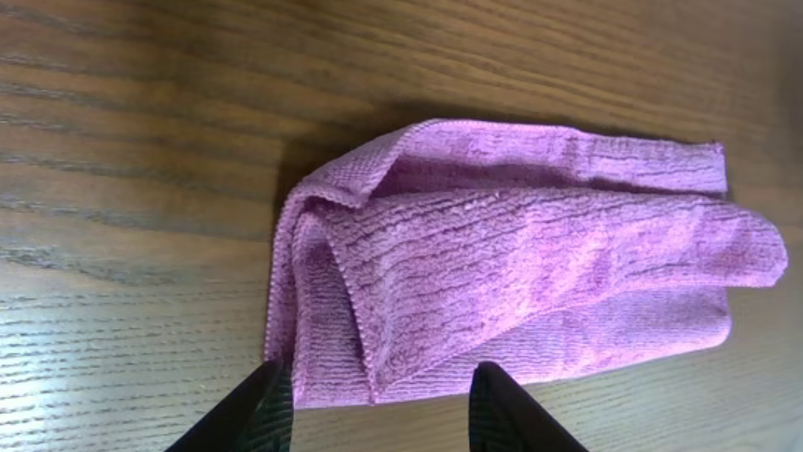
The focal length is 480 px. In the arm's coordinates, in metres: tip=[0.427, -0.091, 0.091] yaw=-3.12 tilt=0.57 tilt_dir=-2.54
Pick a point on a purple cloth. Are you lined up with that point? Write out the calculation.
Purple cloth: at (536, 248)
Spot straight below the gripper: (250, 265)
Error right in the image ≈ 0.121 m
Error up in the image ≈ 0.000 m
Image right, in the arm's axes = (cos(yaw), sin(yaw)) = (cos(-3.12), sin(-3.12)) = (-1.000, -0.022)
Image up, in the arm's axes = (-sin(yaw), cos(yaw)) = (0.022, -1.000)
Move = error right × image right + error up × image up = 0.121 × (-1.000, -0.022) + 0.000 × (0.022, -1.000) = (-0.121, -0.003) m
Target = tip + move = (0.427, -0.091) + (-0.121, -0.003) = (0.306, -0.094) m
Distance to move = √((-0.121)² + (-0.003)²) = 0.121 m
Lined up (within 0.02 m)? 0.121 ≥ 0.02, so no
